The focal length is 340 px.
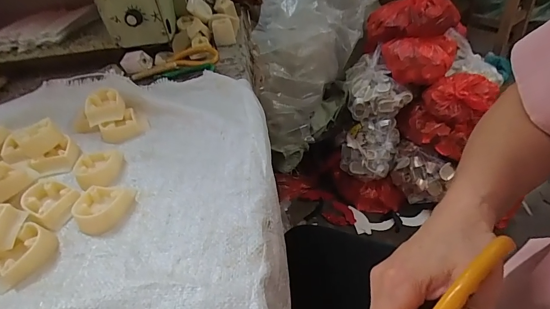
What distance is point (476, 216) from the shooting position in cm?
22.9

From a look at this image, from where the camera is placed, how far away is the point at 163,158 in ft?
1.404

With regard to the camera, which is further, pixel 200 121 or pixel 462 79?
pixel 462 79

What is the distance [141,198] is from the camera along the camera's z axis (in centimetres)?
38.5

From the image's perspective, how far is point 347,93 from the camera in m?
1.169

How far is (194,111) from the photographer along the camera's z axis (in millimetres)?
476

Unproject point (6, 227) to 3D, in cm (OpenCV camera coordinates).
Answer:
(-26.2, 7.2, 33.6)

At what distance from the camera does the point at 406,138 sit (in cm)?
115.1

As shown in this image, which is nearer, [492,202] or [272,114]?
[492,202]

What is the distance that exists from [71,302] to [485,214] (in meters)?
0.334

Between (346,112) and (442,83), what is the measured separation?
12.28 inches

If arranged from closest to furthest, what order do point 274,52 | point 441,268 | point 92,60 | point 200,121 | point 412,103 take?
point 441,268, point 200,121, point 92,60, point 274,52, point 412,103

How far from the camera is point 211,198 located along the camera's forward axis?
371mm

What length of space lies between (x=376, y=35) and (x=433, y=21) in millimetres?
187

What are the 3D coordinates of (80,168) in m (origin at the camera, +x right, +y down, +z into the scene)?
(-0.228, 0.017, 0.402)

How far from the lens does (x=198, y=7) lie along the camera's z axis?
2.093 feet

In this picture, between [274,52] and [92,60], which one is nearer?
[92,60]

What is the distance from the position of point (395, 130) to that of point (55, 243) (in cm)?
105.1

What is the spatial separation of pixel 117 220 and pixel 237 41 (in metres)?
0.426

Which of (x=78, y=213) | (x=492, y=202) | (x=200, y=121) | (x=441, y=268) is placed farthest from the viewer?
(x=200, y=121)

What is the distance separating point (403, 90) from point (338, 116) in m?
0.225

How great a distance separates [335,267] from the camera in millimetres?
541

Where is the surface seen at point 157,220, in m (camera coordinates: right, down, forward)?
(-0.123, 0.069, 0.358)
